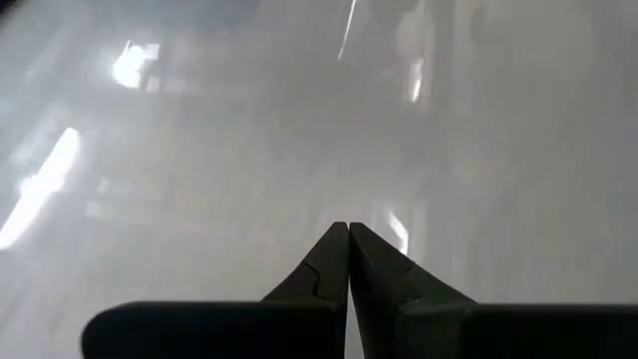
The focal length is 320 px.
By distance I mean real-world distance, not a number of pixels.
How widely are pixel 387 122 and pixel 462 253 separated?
0.088m

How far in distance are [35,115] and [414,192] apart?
0.921 ft

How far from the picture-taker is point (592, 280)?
14.4 cm

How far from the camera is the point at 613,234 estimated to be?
0.498ft

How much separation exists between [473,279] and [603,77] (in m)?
0.157

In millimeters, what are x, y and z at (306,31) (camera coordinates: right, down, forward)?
(-11, -117, 249)

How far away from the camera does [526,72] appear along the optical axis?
0.205 m

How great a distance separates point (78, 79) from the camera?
25.6 centimetres

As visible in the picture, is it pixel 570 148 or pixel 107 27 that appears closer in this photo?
pixel 570 148

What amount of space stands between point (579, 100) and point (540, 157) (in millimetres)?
50

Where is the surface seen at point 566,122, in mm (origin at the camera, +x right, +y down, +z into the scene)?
(141, -35, 184)

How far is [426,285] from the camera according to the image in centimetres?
6.4

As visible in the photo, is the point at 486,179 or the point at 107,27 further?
the point at 107,27

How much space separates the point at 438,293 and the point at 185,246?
0.150 m

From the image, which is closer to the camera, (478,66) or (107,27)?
(478,66)

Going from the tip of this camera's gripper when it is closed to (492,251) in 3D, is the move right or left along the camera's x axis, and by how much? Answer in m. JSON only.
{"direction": "right", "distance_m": 0.073}

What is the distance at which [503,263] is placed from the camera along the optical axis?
0.152 meters

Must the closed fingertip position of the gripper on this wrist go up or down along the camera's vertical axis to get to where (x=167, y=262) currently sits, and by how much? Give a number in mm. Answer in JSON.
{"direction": "down", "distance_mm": 24}

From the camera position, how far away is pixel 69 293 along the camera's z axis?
0.170m

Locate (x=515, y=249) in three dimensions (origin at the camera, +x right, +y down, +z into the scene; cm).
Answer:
(9.4, 3.2, 15.4)

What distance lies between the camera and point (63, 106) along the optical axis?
24.3 cm

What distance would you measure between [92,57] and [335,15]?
0.206m

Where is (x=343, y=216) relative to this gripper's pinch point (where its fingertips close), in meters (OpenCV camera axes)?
(0.002, -0.001, 0.063)

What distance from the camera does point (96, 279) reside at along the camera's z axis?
17.3 centimetres

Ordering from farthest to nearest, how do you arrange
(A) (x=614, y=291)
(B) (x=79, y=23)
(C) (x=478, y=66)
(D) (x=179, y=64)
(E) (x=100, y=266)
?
(B) (x=79, y=23)
(D) (x=179, y=64)
(C) (x=478, y=66)
(E) (x=100, y=266)
(A) (x=614, y=291)

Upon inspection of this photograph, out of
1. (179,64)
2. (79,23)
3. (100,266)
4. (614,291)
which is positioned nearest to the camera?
(614,291)

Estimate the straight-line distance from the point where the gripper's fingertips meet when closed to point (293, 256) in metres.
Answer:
0.064
